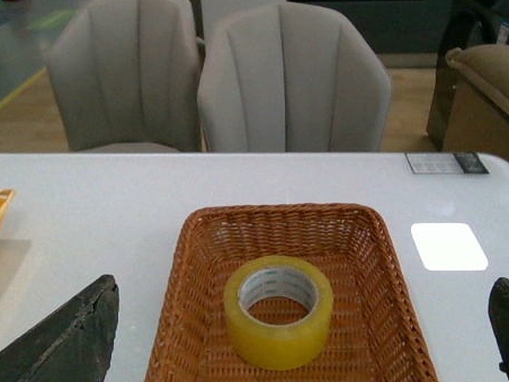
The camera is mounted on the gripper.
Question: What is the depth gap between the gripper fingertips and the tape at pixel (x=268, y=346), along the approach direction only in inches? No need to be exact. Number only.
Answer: 8

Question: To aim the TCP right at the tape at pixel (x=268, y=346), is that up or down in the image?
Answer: down

